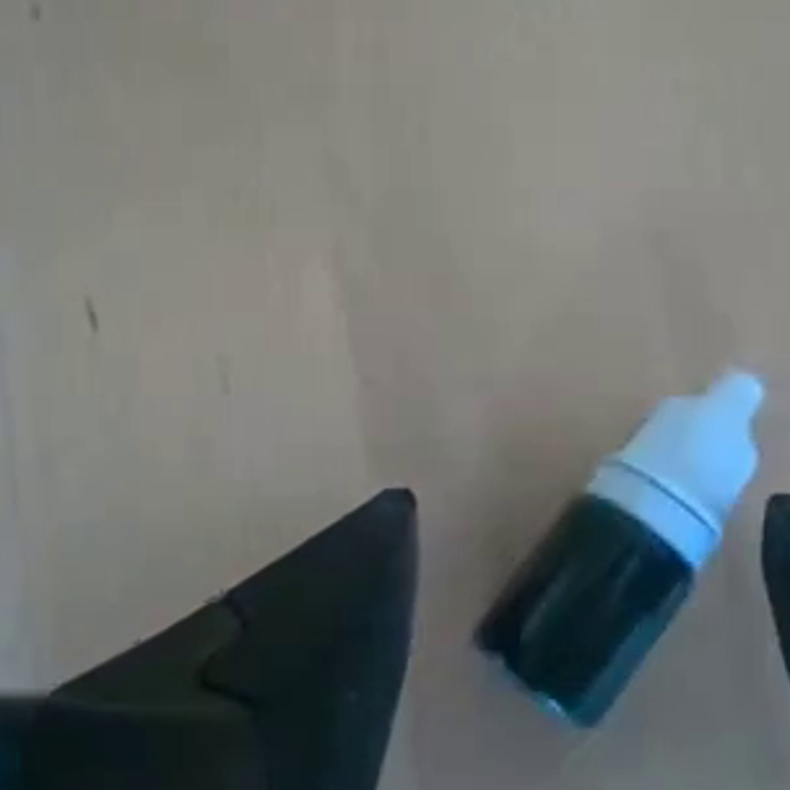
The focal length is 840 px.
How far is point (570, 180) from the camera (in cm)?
12.3
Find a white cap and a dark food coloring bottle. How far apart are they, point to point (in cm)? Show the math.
White cap: at (679, 474), depth ≈ 10.1 cm
Dark food coloring bottle: at (593, 598), depth ≈ 9.8 cm
Gap across the image ≈ 1.8 cm
Depth gap = 10.1 - 9.8 = 0.3 cm
Straight-line distance = sqrt(gap across the image^2 + depth gap^2) = sqrt(1.8^2 + 0.3^2) = 1.8 cm
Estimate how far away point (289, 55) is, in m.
0.123
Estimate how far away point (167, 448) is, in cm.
11.4
